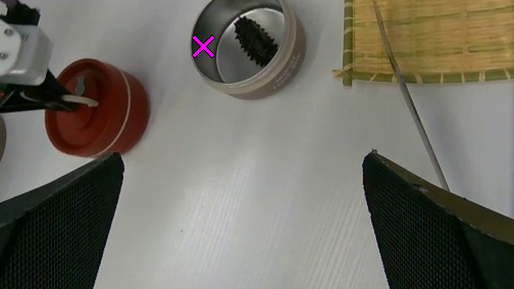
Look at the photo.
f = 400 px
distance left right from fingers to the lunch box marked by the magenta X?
left: 0.046 m

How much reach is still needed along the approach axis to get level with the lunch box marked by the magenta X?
about 0.251 m

